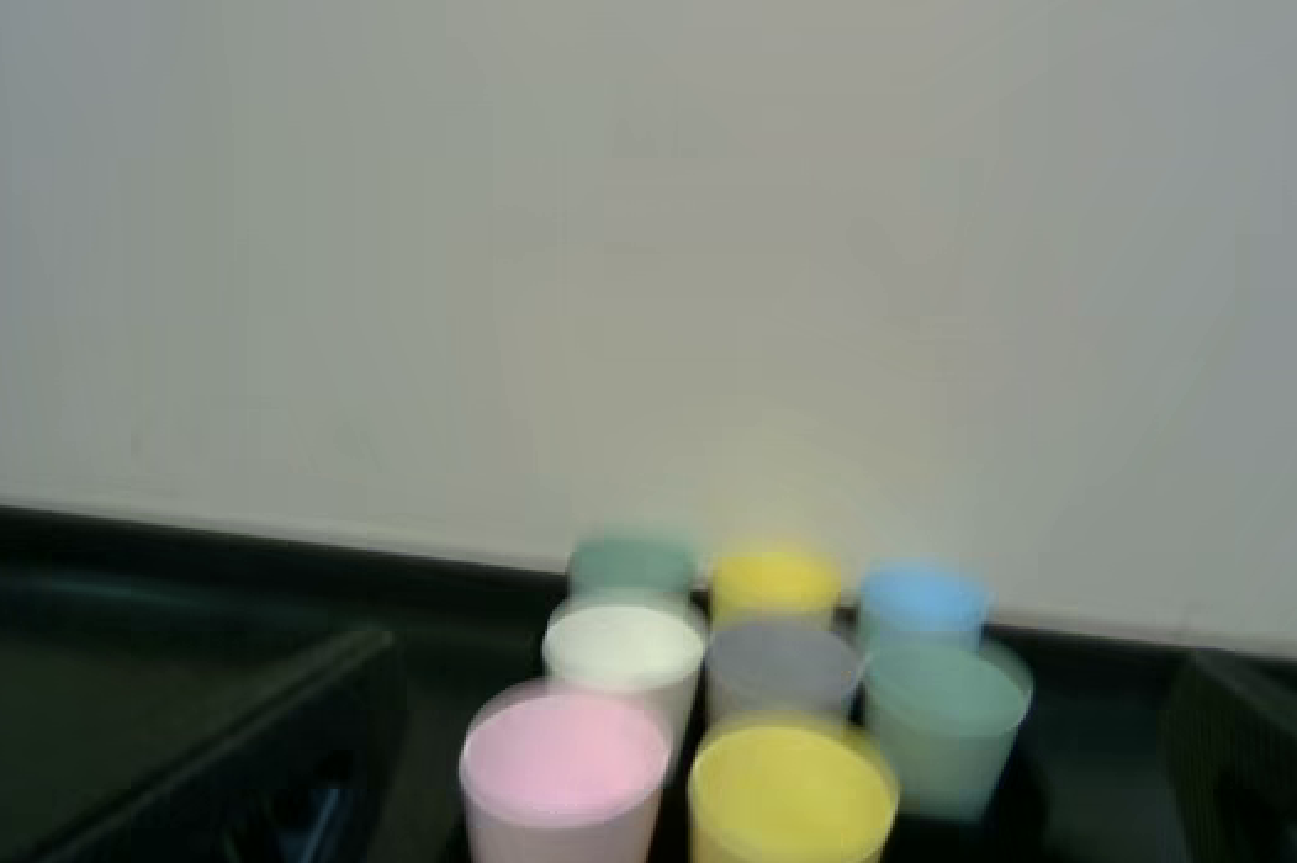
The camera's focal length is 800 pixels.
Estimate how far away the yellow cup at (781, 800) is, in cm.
35.1
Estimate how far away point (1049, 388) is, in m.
0.507
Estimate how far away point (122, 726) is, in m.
0.429
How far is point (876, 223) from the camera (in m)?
0.500
